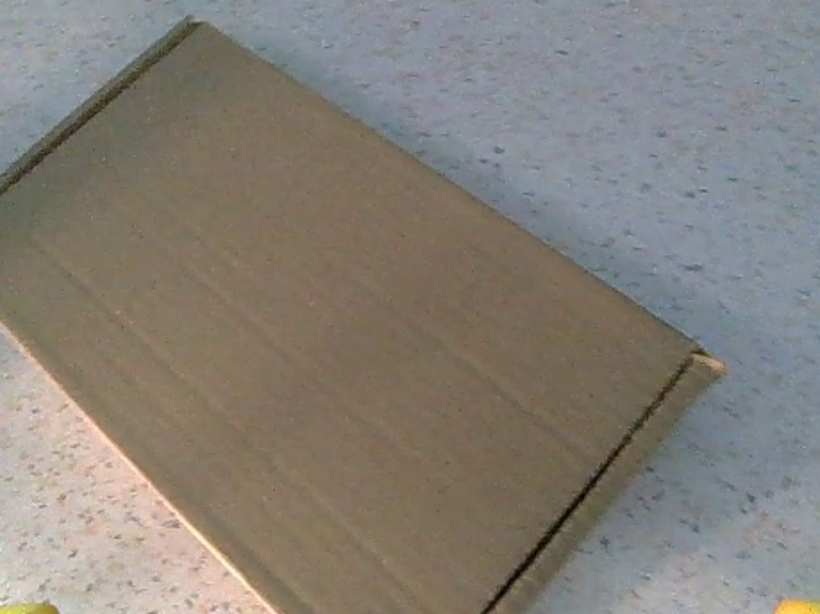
The real width of the cardboard at pixel x=374, y=389 is roughly 6 inches.
